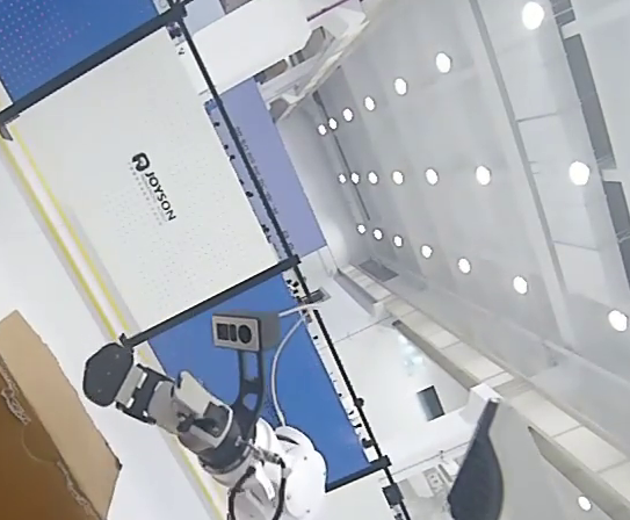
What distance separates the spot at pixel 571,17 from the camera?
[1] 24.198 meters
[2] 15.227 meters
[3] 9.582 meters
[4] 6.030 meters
[4] 6.030 meters
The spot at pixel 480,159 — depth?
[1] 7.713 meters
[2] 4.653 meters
[1] 7.713 meters
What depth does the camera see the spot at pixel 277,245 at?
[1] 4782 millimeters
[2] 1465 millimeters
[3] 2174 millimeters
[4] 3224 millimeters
[4] 3224 millimeters
